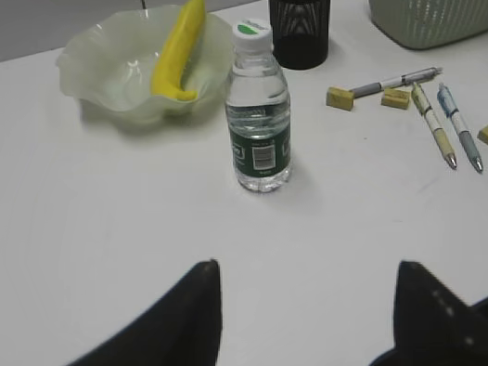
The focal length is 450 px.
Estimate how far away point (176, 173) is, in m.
0.48
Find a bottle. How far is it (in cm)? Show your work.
Pixel: (257, 101)
Opposite edges: (225, 105), (289, 105)
Size in the image = 289 − 225 = 64 px
Real size ≈ 5.5 cm
Distance = focal length × real size / size in the image = 450 × 5.5 / 64 = 38.7 cm
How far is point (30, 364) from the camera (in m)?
0.35
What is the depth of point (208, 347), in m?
0.11
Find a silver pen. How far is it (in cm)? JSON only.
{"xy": [445, 98], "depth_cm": 54.5}
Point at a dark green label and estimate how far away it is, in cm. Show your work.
Pixel: (260, 159)
Opposite edges: (233, 155), (290, 150)
Size in the image = √((290 − 233)² + (155 − 150)²) = 57 px
Real size ≈ 5.3 cm
Distance = focal length × real size / size in the image = 450 × 5.3 / 57 = 41.8 cm
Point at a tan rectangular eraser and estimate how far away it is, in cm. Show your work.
Pixel: (340, 98)
Opposite edges: (327, 95), (353, 101)
Size in the image = √((353 − 327)² + (101 − 95)²) = 27 px
Real size ≈ 3.2 cm
Distance = focal length × real size / size in the image = 450 × 3.2 / 27 = 53.3 cm
